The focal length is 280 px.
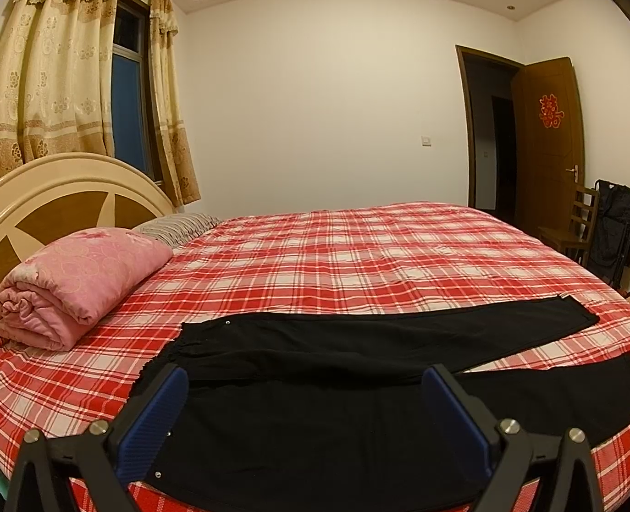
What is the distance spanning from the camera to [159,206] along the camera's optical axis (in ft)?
5.086

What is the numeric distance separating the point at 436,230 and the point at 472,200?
5.785ft

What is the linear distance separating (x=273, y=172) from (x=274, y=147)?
0.211 meters

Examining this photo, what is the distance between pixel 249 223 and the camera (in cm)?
142.1

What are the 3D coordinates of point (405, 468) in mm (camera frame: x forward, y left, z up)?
(217, -97, -215)

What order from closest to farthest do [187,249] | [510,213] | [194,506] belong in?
[194,506] < [187,249] < [510,213]

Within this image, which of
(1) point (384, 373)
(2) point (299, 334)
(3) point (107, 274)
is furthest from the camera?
(3) point (107, 274)

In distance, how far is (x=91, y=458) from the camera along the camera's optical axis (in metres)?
0.042

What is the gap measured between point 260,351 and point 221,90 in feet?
7.841

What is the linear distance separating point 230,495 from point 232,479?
0.020m

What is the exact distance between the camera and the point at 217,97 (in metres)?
2.041

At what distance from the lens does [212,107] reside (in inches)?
81.37

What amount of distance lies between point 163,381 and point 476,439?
0.366ft

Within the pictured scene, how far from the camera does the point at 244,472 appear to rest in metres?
0.223

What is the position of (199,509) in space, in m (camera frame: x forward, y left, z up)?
(0.177, 0.115, -0.252)

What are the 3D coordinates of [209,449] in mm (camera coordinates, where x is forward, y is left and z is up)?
(247, 120, -218)

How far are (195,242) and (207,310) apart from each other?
616 millimetres

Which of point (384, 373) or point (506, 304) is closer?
point (384, 373)

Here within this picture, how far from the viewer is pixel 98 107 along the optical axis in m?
0.972

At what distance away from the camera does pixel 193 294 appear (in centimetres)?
66.3

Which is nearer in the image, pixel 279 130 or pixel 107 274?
pixel 107 274

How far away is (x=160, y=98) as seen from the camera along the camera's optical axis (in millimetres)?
1484

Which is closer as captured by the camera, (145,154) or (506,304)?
(506,304)
